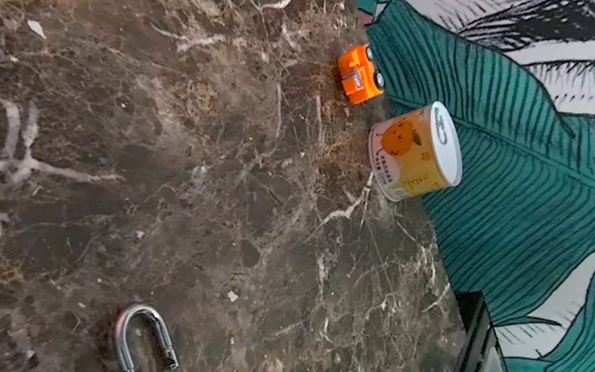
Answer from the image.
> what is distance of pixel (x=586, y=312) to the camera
About 59.7 centimeters.
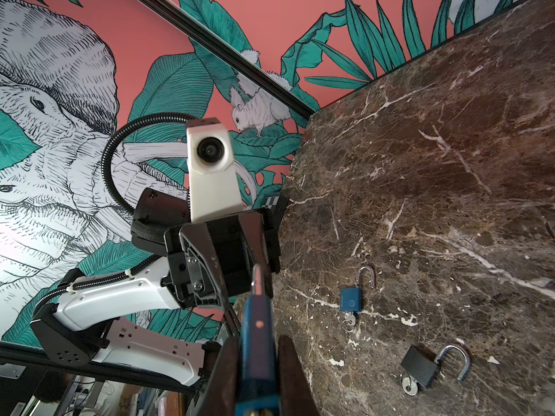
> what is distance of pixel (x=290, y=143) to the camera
About 90.0 centimeters.
